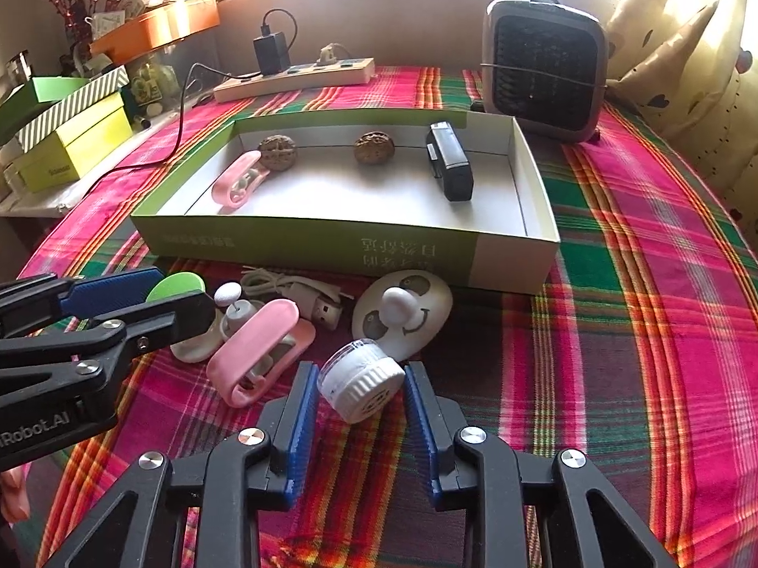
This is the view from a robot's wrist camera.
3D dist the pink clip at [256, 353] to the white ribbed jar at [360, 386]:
0.044m.
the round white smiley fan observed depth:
0.127m.
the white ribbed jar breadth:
0.025m.
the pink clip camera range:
0.122m.
